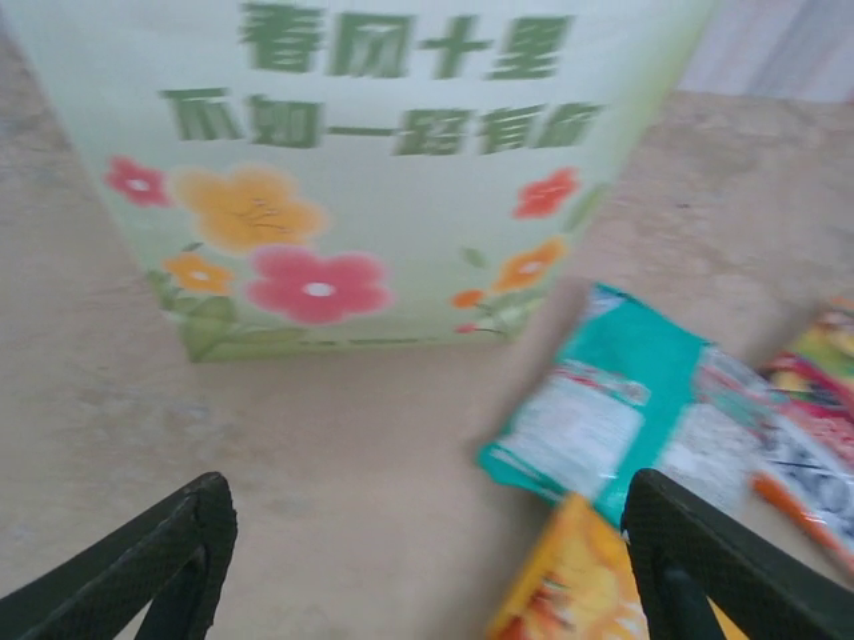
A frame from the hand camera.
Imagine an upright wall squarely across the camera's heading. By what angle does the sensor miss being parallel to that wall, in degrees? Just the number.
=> 57
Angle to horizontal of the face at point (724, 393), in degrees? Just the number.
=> 4
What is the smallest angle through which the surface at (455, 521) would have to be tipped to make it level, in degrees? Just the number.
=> 0
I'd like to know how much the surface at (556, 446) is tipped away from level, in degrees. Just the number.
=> 21
